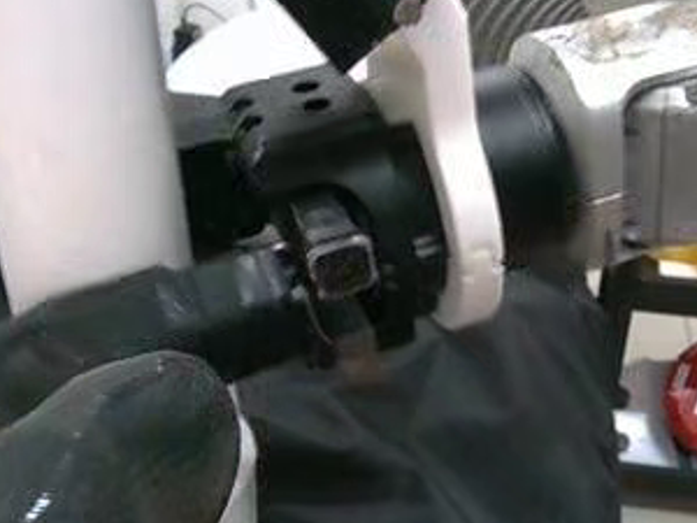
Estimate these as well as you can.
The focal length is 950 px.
Where along the depth axis is the surface at x=5, y=15, counting from the camera (centimeters)? -> Maybe 16.9 cm.
If I'm looking through this camera, how far away is the surface at x=609, y=475 (centimeters)? -> The depth is 24.4 cm.
please estimate depth for the surface at x=59, y=428
In centimeters, please. -> I'd say 7.7 cm.
The surface at x=612, y=52 from the surface at x=609, y=475, distance (centimeters)? -> I'd say 11.0 cm.
